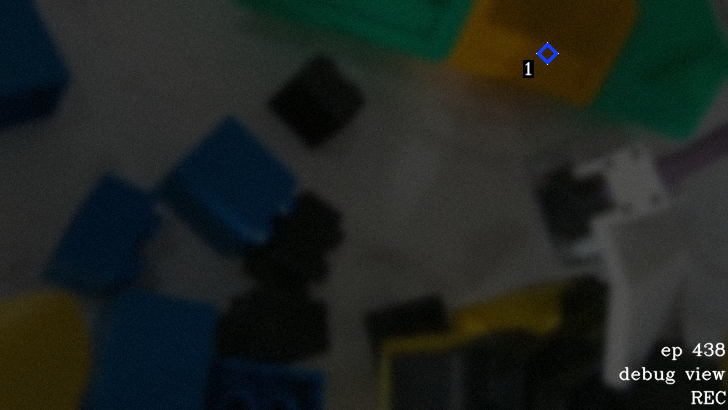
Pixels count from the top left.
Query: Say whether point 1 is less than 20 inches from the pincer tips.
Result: yep
